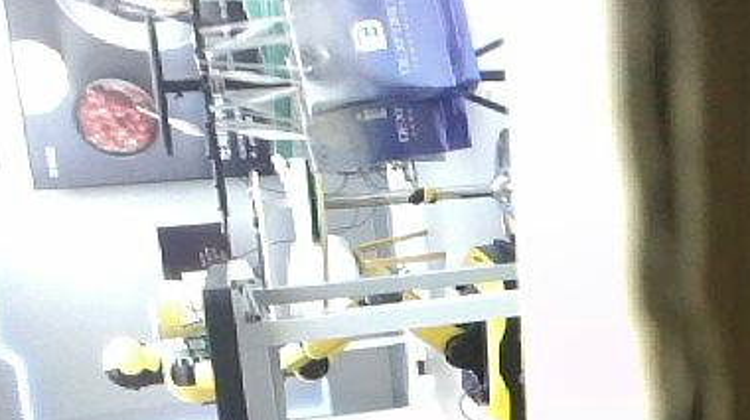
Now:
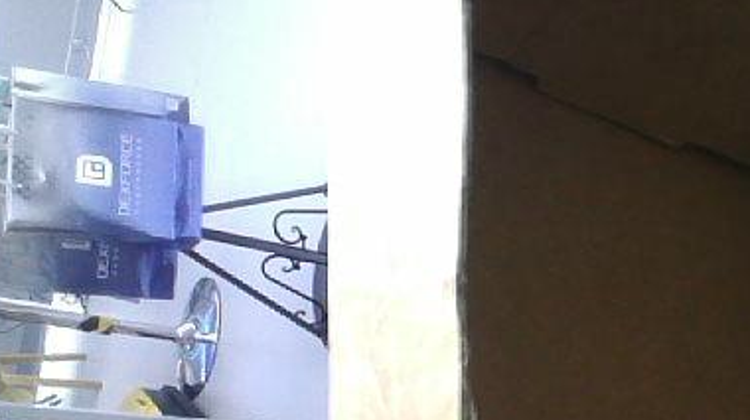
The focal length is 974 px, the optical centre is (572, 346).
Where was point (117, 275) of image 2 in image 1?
[416, 135]
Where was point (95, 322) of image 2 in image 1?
[421, 193]
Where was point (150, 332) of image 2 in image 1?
[470, 192]
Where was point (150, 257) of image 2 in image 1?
[441, 110]
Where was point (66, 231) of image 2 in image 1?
[361, 103]
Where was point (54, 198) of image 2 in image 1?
[341, 72]
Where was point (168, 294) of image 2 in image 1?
[466, 143]
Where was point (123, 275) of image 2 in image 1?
[422, 133]
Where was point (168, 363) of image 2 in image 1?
[493, 219]
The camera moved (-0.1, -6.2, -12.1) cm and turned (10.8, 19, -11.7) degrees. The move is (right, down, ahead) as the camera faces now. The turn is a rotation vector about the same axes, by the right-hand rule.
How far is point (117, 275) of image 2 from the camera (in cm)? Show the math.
Same point in image 1: (416, 135)
Lens distortion: small
Without the rotation = (416, 135) rotated by (-10.8, -19, 11.7) degrees = (97, 245)
Parallax in y = 245 − 275 = -30 px
Pixels from centre = 245 − 346 = -101 px
Depth = (focal length × move down − pixels from centre × move ahead) / parallax = (974 × (-6.2) − (-101) × (-12.1)) / (-30) = (-6038.8 − 1222.1) / (-30) = -7260.9 / (-30) = 242.0 cm
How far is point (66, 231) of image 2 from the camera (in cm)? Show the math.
Same point in image 1: (361, 103)
Lens distortion: small
Without the rotation = (361, 103) rotated by (-10.8, -19, 11.7) degrees = (42, 197)
Parallax in y = 197 − 231 = -34 px
Pixels from centre = 197 − 346 = -149 px
Depth = (focal length × move down − pixels from centre × move ahead) / parallax = (974 × (-6.2) − (-149) × (-12.1)) / (-34) = (-6038.8 − 1802.9) / (-34) = -7841.7 / (-34) = 230.6 cm
